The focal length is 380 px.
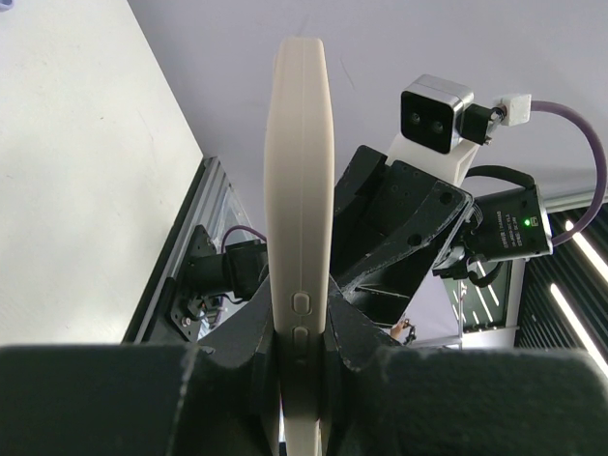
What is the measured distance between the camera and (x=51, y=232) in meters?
0.36

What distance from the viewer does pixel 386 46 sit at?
2.153 feet

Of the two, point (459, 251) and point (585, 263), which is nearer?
point (459, 251)

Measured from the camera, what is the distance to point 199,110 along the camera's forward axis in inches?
29.12

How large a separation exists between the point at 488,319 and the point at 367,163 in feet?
17.18

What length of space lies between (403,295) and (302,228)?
0.640 feet

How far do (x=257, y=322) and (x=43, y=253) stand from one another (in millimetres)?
340

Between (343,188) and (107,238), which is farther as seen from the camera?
(107,238)

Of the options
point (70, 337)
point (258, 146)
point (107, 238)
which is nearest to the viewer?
point (70, 337)

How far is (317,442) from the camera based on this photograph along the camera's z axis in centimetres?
10.9

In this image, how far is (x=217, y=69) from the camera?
68.9cm

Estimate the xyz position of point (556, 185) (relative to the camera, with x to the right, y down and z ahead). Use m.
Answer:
(0.561, -0.093, 0.835)

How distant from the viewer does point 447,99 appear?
0.24 m

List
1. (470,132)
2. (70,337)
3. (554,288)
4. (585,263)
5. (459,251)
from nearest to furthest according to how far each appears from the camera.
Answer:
1. (470,132)
2. (459,251)
3. (70,337)
4. (585,263)
5. (554,288)

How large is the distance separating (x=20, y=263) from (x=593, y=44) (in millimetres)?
874

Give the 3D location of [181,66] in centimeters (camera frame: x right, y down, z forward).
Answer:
(-22.1, -29.1, 68.3)

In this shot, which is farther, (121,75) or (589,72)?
(589,72)

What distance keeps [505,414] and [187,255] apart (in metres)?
0.59

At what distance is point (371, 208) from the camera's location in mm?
277

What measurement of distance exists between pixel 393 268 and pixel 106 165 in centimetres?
37.5

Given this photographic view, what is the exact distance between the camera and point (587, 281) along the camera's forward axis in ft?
10.34

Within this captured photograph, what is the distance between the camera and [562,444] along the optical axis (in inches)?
1.13

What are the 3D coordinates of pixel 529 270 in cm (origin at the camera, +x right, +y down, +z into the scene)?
(254.2, 48.5, 423.1)
